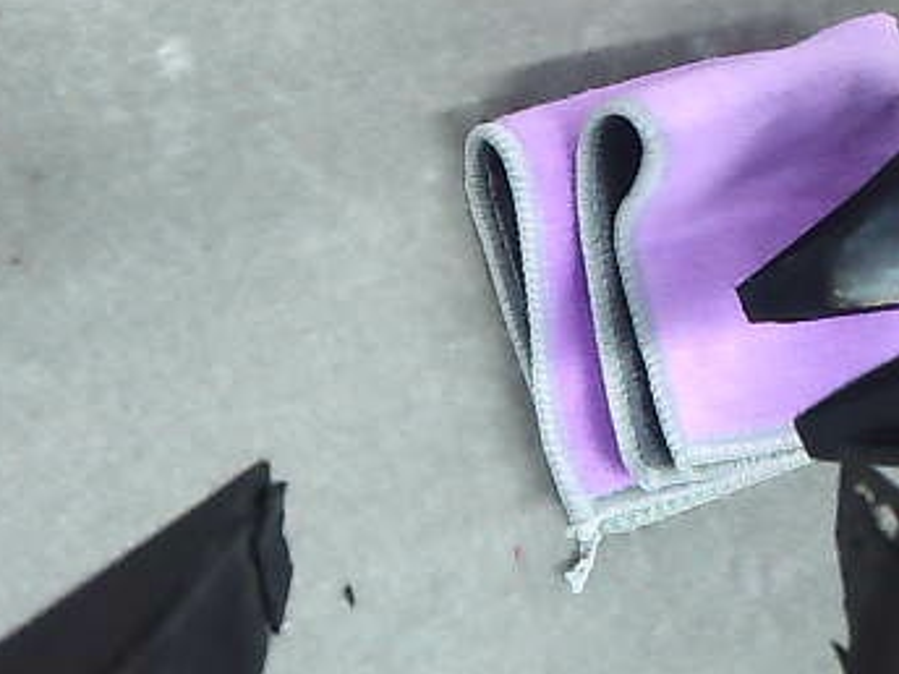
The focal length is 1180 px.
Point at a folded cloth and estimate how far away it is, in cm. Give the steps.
Position in the image: (722, 205)
Endpoints: (673, 70), (782, 471)
Apparent size = √((782 − 673)² + (471 − 70)²) = 416 px
True size ≈ 11.5 cm
Distance = focal length × true size / apparent size = 1180 × 11.5 / 416 = 32.6 cm
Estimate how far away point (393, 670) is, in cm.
29.2
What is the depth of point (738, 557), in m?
0.33
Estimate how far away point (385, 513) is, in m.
0.30
